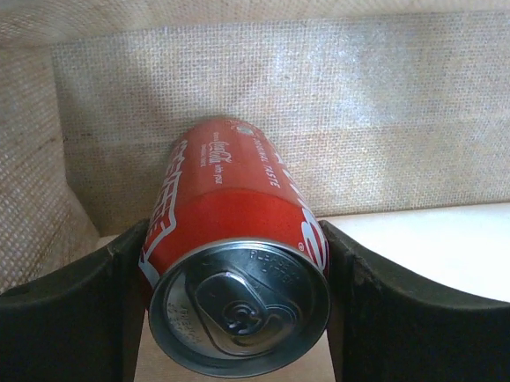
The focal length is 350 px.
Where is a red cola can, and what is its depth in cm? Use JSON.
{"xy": [234, 260], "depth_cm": 9.8}
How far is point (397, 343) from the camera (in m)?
0.07
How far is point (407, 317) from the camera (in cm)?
7.0
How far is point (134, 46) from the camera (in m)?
0.17
